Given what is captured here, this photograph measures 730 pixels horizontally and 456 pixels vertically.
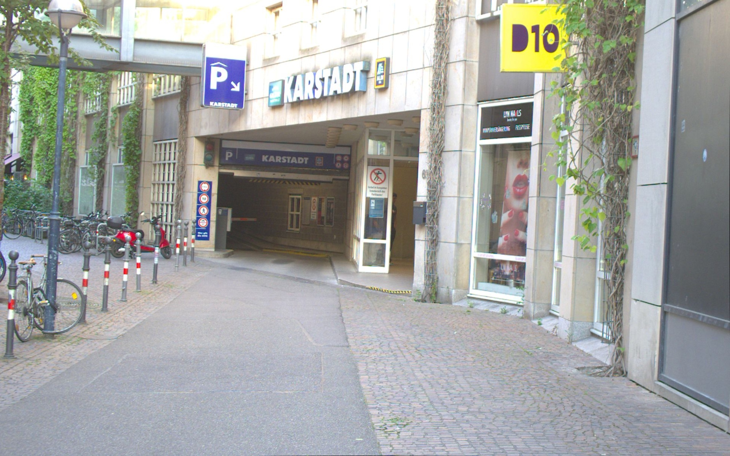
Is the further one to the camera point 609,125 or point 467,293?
point 467,293

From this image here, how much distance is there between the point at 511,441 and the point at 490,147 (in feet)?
42.0

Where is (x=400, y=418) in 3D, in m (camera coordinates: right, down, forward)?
(0.28, 1.42, 9.53)

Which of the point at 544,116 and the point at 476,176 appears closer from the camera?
the point at 544,116

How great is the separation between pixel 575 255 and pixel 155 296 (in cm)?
849

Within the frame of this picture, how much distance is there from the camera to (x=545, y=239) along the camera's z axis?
18.4 meters

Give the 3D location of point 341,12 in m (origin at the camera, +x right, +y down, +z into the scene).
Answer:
(-0.43, -4.27, 26.49)

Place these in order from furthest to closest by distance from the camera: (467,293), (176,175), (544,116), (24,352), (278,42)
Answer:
(176,175) → (278,42) → (467,293) → (544,116) → (24,352)

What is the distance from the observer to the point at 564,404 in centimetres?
1034

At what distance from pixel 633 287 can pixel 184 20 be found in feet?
82.4

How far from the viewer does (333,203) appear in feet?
131

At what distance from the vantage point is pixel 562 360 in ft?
45.0

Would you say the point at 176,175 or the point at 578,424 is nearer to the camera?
the point at 578,424

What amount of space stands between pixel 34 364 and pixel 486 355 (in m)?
4.70

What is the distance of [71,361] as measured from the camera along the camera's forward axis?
1335 cm

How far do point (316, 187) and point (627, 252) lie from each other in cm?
2929

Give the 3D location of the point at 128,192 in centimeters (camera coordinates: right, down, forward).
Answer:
(-795, -106, 4428)

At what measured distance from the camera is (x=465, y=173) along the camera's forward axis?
21.2 m

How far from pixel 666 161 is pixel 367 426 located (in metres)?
3.74

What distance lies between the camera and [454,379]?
1170 cm

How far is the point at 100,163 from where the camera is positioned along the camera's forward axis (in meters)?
49.3

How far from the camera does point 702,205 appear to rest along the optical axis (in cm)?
1010

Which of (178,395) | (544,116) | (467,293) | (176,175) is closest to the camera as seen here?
(178,395)
